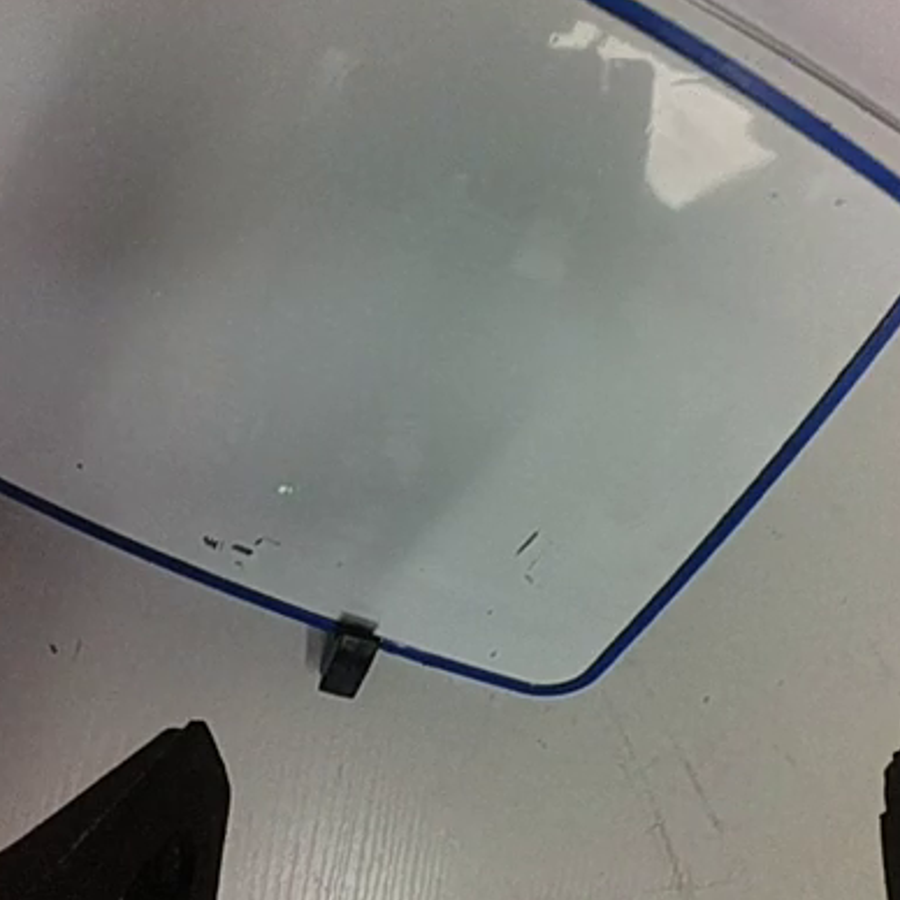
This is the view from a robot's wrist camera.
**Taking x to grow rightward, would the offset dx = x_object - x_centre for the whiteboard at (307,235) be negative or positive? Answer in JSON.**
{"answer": "negative"}

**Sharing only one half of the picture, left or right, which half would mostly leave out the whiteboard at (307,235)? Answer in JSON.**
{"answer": "right"}

